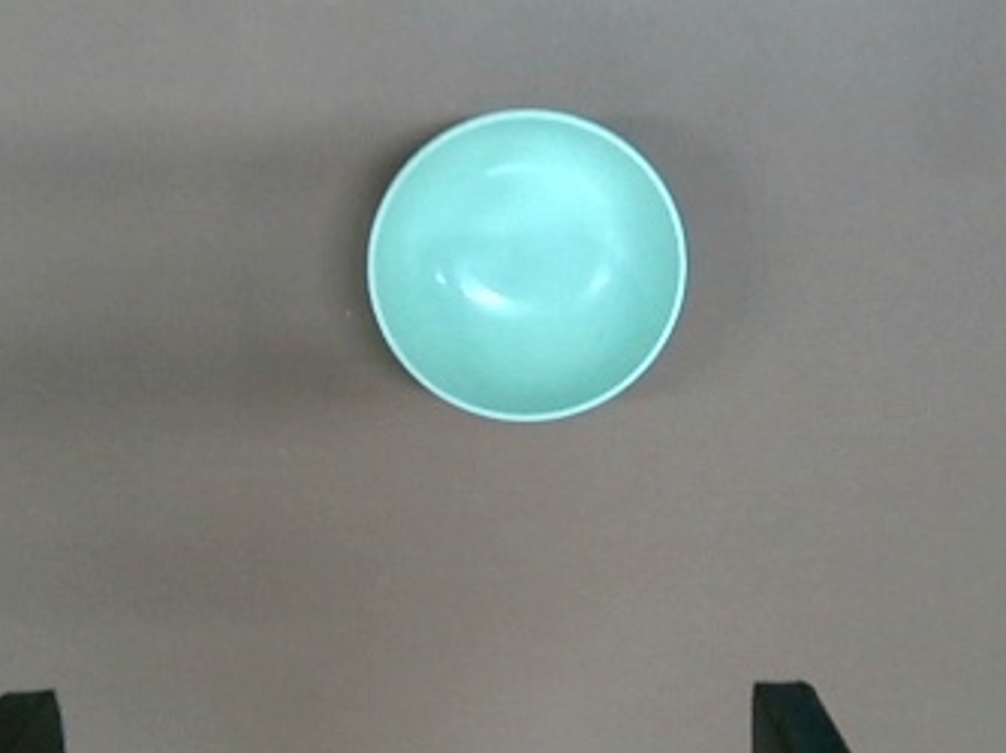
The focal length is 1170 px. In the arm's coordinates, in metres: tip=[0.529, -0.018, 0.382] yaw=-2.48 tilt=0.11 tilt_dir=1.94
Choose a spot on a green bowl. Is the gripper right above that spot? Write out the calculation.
Green bowl: pixel (528, 245)
Spot straight below the gripper: (479, 233)
Error right in the image ≈ 0.022 m
Error up in the image ≈ -0.006 m
Image right, in the arm's axes = (cos(yaw), sin(yaw)) = (cos(-2.48), sin(-2.48)) = (-0.789, -0.614)
Image up, in the arm's axes = (-sin(yaw), cos(yaw)) = (0.614, -0.789)
Move = error right · image right + error up · image up = 0.022 · (-0.789, -0.614) + (-0.006) · (0.614, -0.789) = (-0.021, -0.009) m
New position = tip + move = (0.529, -0.018) + (-0.021, -0.009) = (0.508, -0.027) m
Length of the move = √((-0.021)² + (-0.009)²) = 0.023 m
Lined up (within 0.02 m)? 0.023 ≥ 0.02, so no
